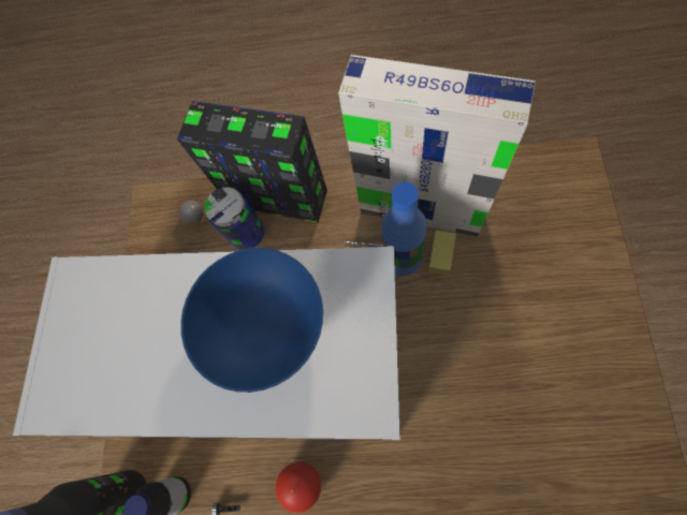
For this image, is the camera closer to the box at <432, 136> or not, when compared with the ball at <191, 211>?
Answer: Yes.
Find the depth of the bowl at <251, 320>. Round it.
Answer: That's 54 cm.
Please estimate how far the bowl at <251, 320> lies from the box at <432, 136>. Round it.
Answer: It comes to 29 cm.
I need to know: is the surface at <39, 338> nearer the camera than the surface at <395, 444> is?
Answer: Yes.
Taking depth into account, what's the distance between the ball at <191, 211> and the surface at <39, 338>? Round it.
Answer: Straight line: 30 cm.
The surface at <286, 164>: less than 100 cm from camera?
Answer: Yes.
Tell me if the surface at <509, 113> is beyond 100 cm from the camera.
Answer: No.
Could you estimate how far the surface at <537, 44> is from the camera? Round it.
Answer: The camera is 193 cm from the surface at <537, 44>.
